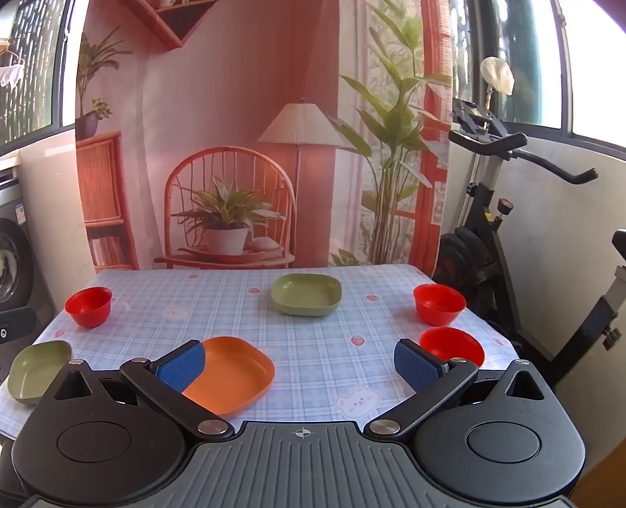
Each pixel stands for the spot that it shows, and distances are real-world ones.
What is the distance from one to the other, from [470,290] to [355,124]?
65.5 centimetres

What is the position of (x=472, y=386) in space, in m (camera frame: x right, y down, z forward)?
(0.053, 0.035, 0.073)

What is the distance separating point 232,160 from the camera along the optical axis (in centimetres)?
79.3

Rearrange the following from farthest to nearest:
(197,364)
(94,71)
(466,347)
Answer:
(94,71)
(466,347)
(197,364)

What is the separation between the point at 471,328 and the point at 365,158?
0.57 metres

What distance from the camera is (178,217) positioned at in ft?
2.81

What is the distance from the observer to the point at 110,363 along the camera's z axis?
1.384 feet

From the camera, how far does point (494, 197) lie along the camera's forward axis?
970mm

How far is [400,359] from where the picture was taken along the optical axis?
0.392 ft

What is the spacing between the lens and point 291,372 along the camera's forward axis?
44.7 centimetres

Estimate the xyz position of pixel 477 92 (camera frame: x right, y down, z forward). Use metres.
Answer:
(0.911, -0.923, 1.084)

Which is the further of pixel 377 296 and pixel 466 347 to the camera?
pixel 377 296

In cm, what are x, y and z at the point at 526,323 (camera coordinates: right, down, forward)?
(89.8, 20.2, 89.3)

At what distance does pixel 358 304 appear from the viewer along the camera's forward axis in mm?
634

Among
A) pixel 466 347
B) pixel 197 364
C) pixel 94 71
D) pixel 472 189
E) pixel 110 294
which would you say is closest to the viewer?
pixel 197 364

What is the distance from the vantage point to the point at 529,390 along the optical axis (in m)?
0.06

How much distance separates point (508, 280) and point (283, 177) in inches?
30.11

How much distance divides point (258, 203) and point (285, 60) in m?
0.44

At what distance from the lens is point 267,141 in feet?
2.55

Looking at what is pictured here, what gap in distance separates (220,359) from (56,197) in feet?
4.35

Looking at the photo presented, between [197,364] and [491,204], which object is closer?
[197,364]

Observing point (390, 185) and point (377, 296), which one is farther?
point (390, 185)

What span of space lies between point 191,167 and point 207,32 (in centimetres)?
43.0
